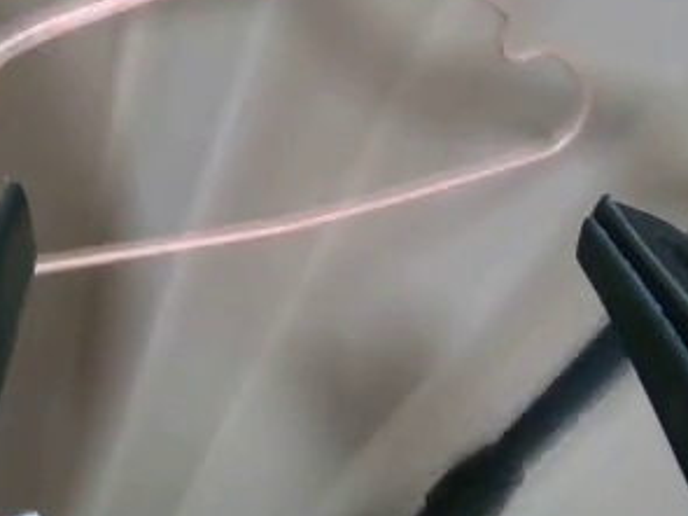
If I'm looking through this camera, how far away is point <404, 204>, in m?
0.648 meters.
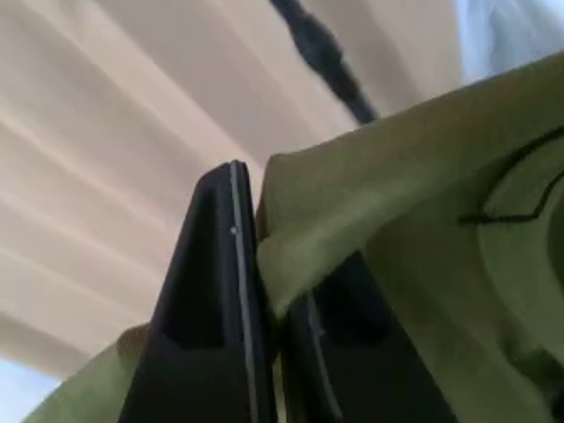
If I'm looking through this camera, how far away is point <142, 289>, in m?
1.378 meters.
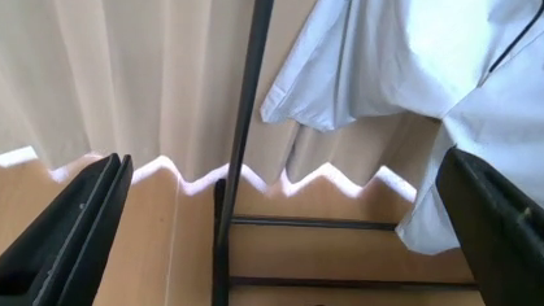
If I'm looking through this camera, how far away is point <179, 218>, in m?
1.153 meters.
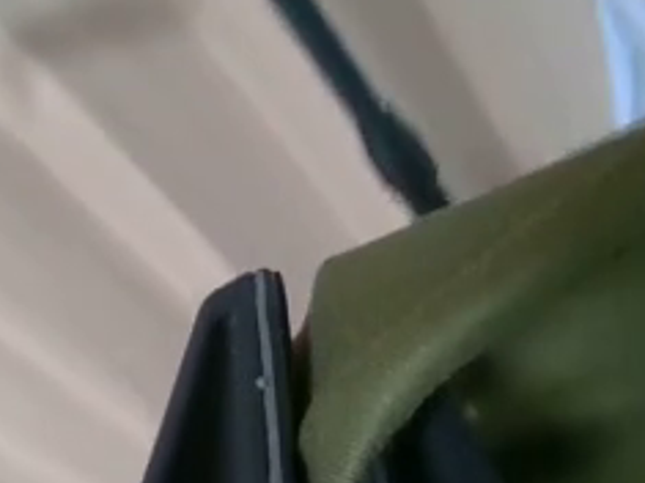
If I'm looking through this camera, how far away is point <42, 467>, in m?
1.207 meters.
